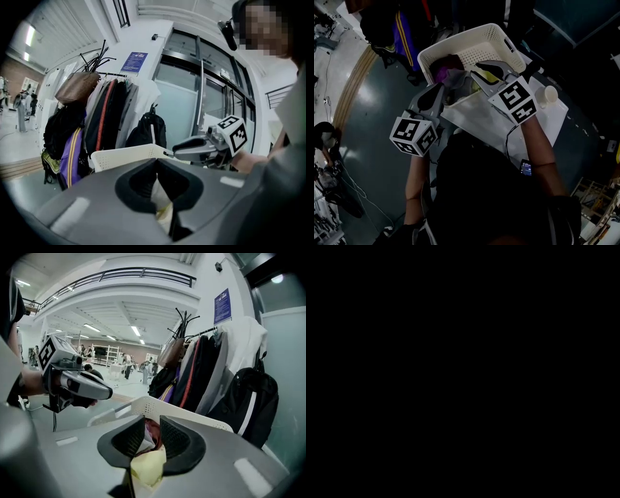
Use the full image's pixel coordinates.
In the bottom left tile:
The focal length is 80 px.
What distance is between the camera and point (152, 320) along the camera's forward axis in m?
2.713

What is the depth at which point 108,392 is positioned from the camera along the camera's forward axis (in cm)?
14.0

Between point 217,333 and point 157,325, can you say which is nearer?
point 217,333

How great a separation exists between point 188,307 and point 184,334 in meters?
1.216

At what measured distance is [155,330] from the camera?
3593 mm

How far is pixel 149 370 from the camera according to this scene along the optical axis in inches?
151.72

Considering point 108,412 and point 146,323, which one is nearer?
point 108,412

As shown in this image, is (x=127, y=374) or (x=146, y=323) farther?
(x=127, y=374)

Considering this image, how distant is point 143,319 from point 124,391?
9.654 feet

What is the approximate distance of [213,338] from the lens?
18.96 inches

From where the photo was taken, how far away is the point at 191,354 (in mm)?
627

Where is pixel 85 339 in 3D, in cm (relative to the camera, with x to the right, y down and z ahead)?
(-482.4, -263.3, 428.1)

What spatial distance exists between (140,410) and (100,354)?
19.740 feet

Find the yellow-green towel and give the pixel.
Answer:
[147,467]

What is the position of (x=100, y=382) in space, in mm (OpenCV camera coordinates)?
(-113, 16, 148)

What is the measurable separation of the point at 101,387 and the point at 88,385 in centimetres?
2.4

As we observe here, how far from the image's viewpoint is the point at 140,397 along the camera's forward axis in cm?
31.3

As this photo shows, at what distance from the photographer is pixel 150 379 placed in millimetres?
4026
